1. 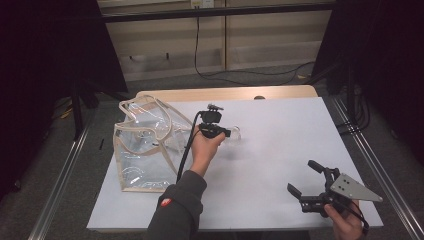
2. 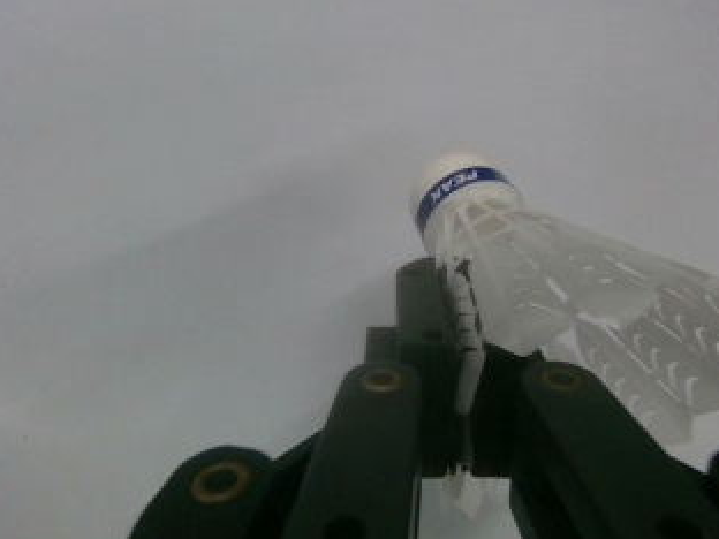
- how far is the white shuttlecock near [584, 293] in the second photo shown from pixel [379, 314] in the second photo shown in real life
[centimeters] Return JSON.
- {"value_cm": 9.1}
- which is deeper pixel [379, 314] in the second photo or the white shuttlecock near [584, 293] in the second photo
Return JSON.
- {"value": "pixel [379, 314] in the second photo"}
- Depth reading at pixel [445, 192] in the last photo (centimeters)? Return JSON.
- {"value_cm": 12.0}
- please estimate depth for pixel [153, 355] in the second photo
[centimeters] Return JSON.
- {"value_cm": 15.0}
